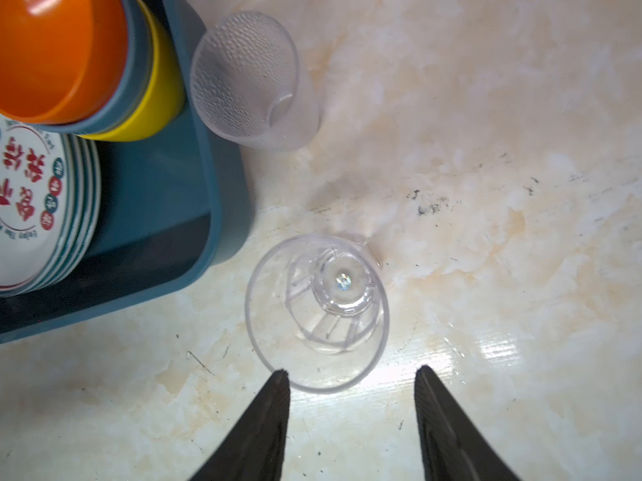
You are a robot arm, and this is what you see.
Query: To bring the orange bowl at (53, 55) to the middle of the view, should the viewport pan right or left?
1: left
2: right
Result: 1
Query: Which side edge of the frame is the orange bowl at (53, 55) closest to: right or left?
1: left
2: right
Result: 1
